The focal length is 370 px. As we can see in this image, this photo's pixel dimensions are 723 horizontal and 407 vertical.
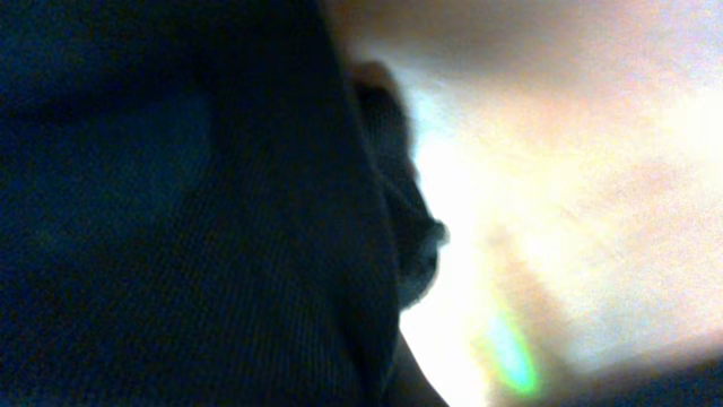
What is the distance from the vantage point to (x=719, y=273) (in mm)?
133

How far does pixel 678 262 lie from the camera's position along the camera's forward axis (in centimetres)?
12.6

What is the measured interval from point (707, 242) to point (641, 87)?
77mm

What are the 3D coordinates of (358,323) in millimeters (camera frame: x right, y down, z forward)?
(0, 25, 76)

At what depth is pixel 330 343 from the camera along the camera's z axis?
0.073m

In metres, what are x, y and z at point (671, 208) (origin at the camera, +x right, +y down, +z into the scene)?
(0.093, 0.002, 0.108)

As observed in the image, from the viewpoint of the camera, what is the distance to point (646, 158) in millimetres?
94

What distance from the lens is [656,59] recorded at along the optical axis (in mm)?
77

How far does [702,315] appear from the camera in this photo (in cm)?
15.4

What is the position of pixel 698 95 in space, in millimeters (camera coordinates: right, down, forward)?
(78, -24, 83)

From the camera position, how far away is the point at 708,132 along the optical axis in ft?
0.297

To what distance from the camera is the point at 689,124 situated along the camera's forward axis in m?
0.088

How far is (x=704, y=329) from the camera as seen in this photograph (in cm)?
16.3
